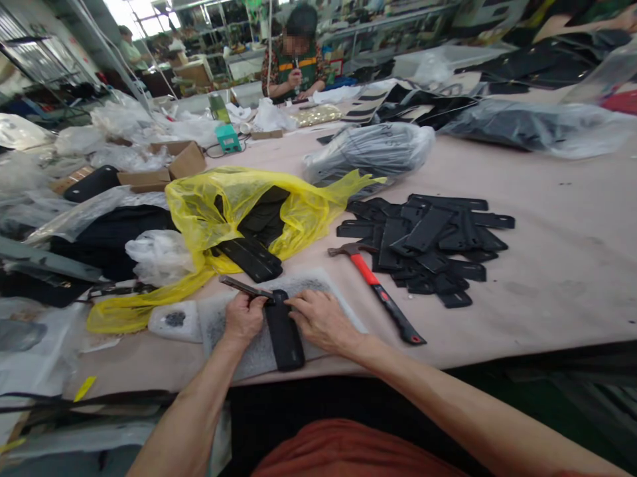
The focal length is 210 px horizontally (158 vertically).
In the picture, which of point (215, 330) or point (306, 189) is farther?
point (306, 189)

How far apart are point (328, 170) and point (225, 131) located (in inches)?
25.31

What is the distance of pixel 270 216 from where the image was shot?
1.876 ft

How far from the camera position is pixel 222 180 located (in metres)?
0.47

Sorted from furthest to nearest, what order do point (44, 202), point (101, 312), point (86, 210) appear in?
point (44, 202) → point (86, 210) → point (101, 312)

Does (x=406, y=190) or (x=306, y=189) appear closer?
(x=306, y=189)

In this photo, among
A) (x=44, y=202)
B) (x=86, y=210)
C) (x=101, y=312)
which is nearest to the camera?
(x=101, y=312)

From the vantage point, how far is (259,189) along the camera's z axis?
49.4 cm

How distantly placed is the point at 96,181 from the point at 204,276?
690 mm

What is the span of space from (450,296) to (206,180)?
2.144 ft

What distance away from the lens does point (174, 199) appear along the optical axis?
1.494ft

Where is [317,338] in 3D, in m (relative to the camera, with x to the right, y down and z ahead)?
(-0.003, 0.199, 0.322)

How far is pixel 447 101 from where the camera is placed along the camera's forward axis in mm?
979

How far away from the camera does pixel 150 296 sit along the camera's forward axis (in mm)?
383

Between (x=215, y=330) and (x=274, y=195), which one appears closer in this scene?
(x=215, y=330)

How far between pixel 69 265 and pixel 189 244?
28.7cm

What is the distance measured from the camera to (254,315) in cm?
34.7

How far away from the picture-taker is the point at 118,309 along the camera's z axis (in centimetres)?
37.0

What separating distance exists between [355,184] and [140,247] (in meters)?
0.53

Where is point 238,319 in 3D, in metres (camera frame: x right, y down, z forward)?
(-0.136, 0.186, 0.336)

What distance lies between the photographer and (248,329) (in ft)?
1.10

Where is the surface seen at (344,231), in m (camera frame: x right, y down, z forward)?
(0.065, -0.025, 0.613)

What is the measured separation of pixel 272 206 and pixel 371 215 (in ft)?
0.91
